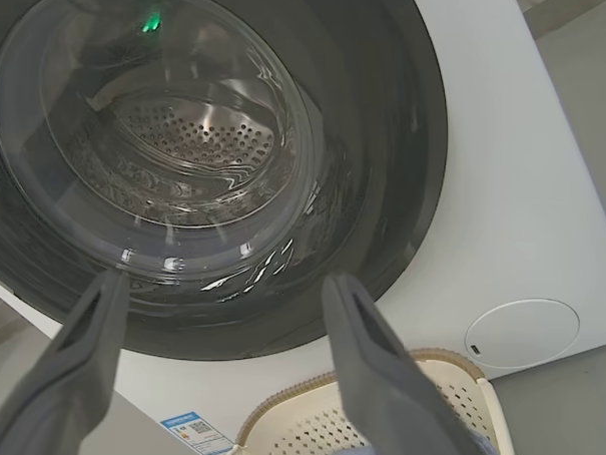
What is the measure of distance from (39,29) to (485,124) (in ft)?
1.182

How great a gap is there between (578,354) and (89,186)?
551 millimetres

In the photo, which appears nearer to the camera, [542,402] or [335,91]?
[335,91]

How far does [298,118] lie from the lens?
0.416 m

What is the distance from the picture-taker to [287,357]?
58.1 cm

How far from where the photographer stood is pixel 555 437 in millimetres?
544

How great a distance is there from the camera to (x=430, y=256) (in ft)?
1.605

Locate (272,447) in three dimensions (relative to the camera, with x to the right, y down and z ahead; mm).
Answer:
(-37, 256, 591)

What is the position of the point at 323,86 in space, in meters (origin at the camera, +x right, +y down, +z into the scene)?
(0.014, -0.100, 0.357)

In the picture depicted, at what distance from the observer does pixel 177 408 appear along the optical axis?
65.3cm

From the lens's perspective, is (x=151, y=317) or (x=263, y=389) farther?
(x=263, y=389)

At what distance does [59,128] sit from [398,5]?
32.2cm

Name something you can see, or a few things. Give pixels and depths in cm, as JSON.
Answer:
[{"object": "door", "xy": [393, 125], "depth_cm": 36.1}]

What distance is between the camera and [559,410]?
560mm

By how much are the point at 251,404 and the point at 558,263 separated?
38.1cm

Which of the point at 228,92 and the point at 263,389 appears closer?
the point at 228,92

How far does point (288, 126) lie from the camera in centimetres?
43.5

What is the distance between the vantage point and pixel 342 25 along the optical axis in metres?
0.316
